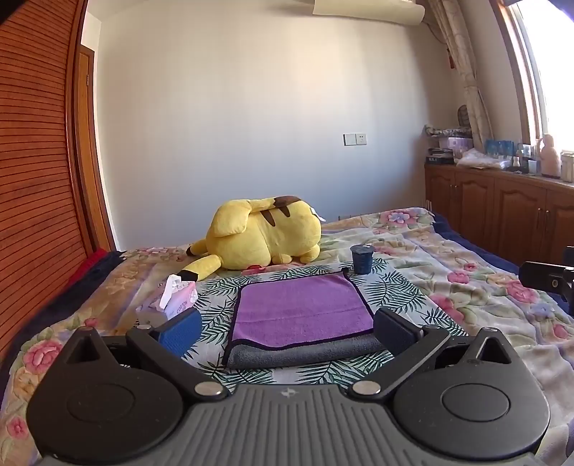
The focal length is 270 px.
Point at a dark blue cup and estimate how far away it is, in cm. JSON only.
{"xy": [361, 258], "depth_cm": 67.0}
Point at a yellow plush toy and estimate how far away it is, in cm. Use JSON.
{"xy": [261, 236], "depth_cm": 83.5}
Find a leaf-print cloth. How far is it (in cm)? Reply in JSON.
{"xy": [394, 286], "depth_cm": 60.3}
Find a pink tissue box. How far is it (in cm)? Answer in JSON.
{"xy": [176, 301], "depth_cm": 53.3}
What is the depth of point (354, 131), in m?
1.71
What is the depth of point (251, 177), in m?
1.75
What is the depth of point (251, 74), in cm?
151.8
